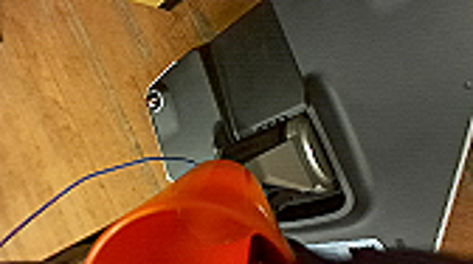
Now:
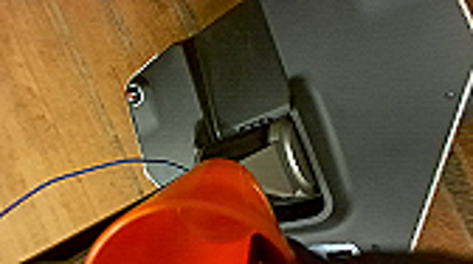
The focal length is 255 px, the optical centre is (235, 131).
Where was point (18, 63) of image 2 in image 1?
[45, 77]
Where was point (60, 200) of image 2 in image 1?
[85, 205]
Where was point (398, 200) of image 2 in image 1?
[420, 193]
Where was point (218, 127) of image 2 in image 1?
[235, 127]
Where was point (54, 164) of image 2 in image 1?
[79, 172]
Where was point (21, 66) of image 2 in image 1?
[47, 80]
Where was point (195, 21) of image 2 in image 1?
[210, 27]
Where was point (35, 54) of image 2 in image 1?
[60, 68]
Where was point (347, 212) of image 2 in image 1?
[369, 206]
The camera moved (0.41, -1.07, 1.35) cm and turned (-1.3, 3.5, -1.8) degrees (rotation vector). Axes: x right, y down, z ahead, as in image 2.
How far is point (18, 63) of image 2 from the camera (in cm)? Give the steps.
In image 1: (45, 77)
Lens distortion: small
With the camera's turn undone = (45, 77) rotated by (1.3, -3.5, 1.8) degrees = (20, 62)
Parallax in x = 20 − 18 = 2 px, too small to triangulate
Depth by eye ≈ 137.9 cm
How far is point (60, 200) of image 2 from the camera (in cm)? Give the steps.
In image 1: (85, 205)
Lens distortion: small
With the camera's turn undone = (85, 205) rotated by (1.3, -3.5, 1.8) degrees = (62, 196)
Parallax in y = 196 − 200 = -4 px, too small to triangulate
Depth by eye ≈ 137.2 cm
